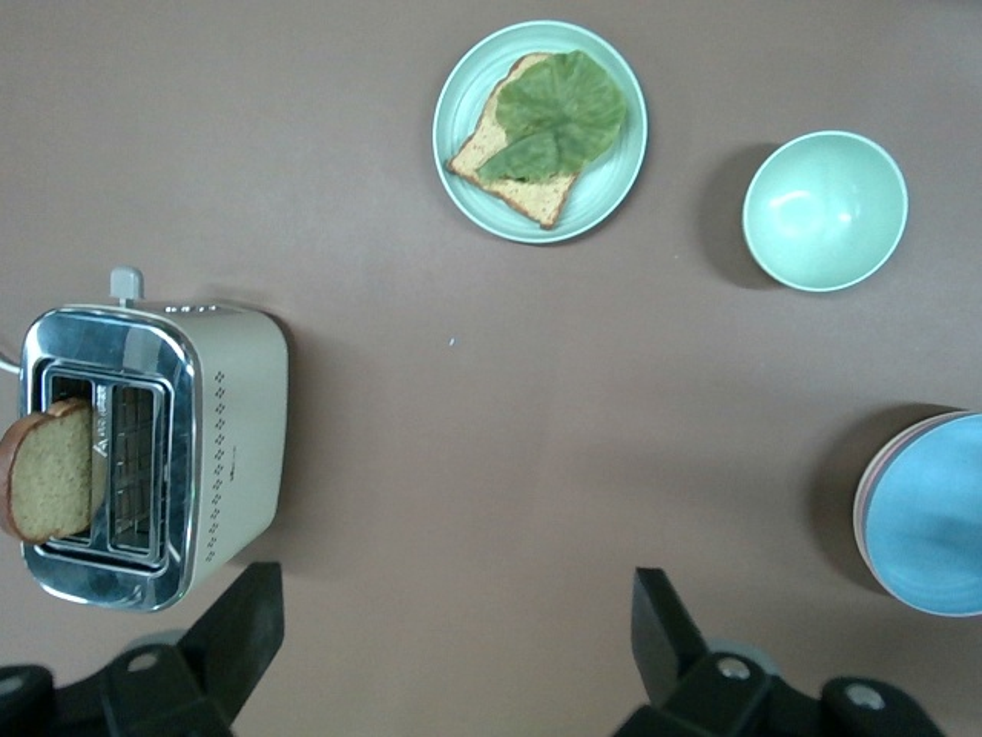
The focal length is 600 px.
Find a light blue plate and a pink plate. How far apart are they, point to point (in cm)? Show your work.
Light blue plate: at (939, 515), depth: about 55.9 cm
Pink plate: at (861, 515), depth: about 54.8 cm
Gap across the image: about 8.1 cm
Depth gap = 55.9 - 54.8 = 1.1 cm
Total distance = sqrt(gap across the image^2 + depth gap^2) = sqrt(8.1^2 + 1.1^2) = 8.2 cm
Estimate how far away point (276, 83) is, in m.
0.590
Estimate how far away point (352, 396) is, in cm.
62.7
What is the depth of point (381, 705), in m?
0.672
